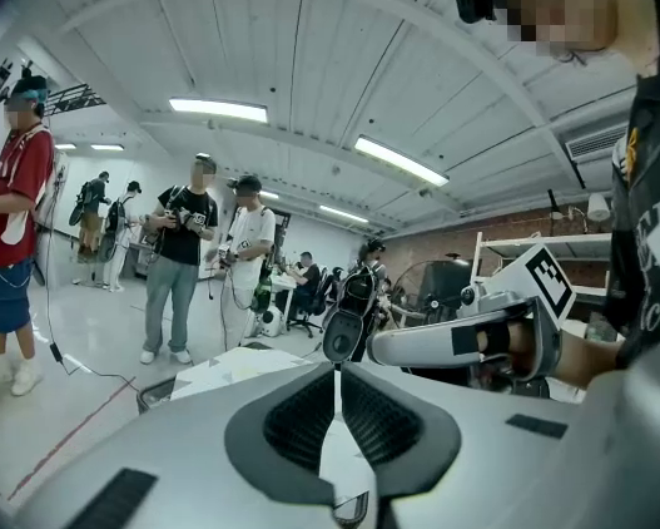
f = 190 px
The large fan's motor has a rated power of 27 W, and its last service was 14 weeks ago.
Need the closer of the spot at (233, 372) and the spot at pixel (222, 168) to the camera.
the spot at (233, 372)

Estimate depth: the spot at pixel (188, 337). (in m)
1.84 m

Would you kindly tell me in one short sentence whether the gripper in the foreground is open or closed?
The gripper looks closed or very nearly closed, with its jaw tips close together.

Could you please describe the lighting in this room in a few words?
Bright, cool overhead lighting

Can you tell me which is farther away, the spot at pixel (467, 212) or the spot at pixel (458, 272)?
the spot at pixel (467, 212)

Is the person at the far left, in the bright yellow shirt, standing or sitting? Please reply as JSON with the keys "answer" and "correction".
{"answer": "standing", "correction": "The person at the far left is wearing a red shirt, not a yellow one."}

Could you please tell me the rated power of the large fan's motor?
27 W

